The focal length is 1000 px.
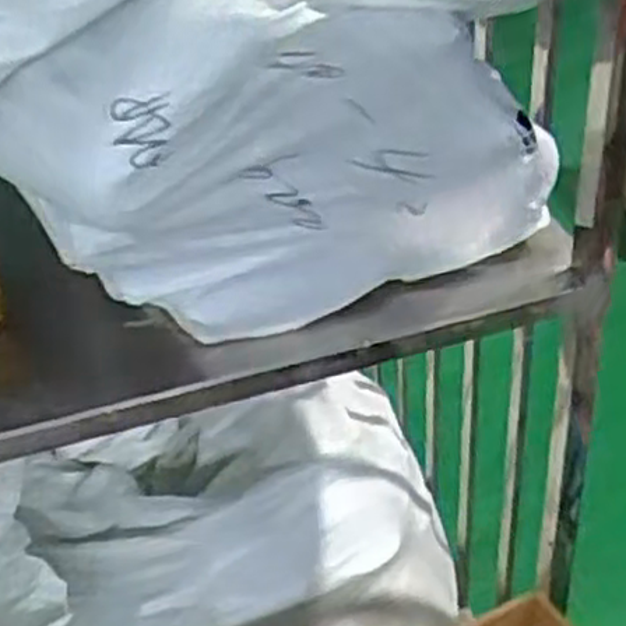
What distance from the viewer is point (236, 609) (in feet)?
3.552

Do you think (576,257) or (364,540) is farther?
(364,540)

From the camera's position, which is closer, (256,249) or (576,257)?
(256,249)

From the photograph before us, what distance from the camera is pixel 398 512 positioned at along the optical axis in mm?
1184

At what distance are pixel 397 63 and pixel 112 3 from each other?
191mm

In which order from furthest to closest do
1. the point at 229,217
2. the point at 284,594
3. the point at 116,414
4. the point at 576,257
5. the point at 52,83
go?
1. the point at 284,594
2. the point at 576,257
3. the point at 116,414
4. the point at 229,217
5. the point at 52,83

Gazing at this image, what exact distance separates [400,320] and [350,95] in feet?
0.658

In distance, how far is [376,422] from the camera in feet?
4.229

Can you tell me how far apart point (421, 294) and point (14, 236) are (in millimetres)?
325

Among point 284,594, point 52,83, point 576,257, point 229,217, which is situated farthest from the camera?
point 284,594

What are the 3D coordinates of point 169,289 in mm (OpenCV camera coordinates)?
(-104, -17, 717)

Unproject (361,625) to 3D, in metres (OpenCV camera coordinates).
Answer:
(0.052, 0.344, 1.124)

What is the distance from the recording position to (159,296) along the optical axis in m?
0.725

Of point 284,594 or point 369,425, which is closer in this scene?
point 284,594

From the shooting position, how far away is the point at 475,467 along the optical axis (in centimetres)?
138.0

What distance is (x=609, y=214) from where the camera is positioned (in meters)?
0.805

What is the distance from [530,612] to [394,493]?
0.802 feet

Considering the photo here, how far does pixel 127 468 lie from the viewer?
1249 millimetres

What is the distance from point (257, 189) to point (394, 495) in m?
0.625

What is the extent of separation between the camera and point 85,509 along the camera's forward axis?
3.940ft

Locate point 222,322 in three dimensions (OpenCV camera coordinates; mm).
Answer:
(-68, 7, 753)

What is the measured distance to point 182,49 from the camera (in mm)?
577

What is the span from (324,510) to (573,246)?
0.465 metres
